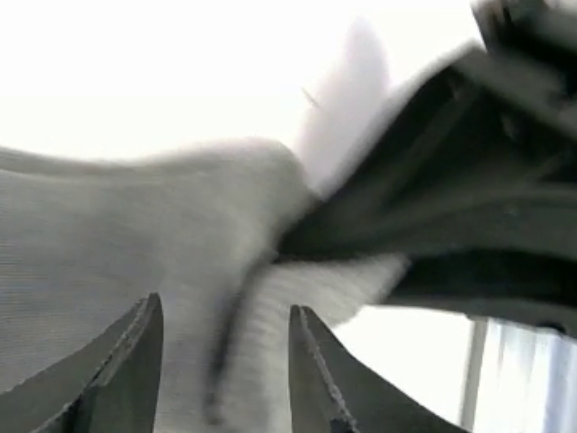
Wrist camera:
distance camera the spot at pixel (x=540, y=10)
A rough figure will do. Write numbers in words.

seventeen centimetres

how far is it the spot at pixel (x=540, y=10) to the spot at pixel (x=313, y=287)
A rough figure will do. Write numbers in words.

ten centimetres

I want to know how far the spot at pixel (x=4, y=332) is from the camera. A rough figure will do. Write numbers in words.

sixteen centimetres

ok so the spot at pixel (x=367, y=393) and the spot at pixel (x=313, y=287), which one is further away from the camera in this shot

the spot at pixel (x=313, y=287)

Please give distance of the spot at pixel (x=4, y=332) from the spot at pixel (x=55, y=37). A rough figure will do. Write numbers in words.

eight centimetres

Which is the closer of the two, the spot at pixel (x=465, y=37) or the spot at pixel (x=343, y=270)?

the spot at pixel (x=343, y=270)

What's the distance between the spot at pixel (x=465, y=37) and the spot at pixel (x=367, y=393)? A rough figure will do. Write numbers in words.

twenty-three centimetres

